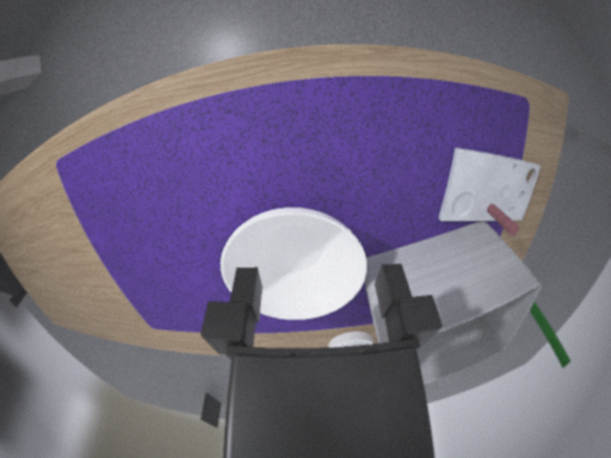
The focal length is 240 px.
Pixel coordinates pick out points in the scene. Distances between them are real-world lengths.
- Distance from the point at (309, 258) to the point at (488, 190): 258mm
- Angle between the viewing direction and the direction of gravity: 33°
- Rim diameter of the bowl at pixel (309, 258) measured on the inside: 158mm
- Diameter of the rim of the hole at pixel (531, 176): 25mm
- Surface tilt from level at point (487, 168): 0°
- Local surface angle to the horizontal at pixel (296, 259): 0°
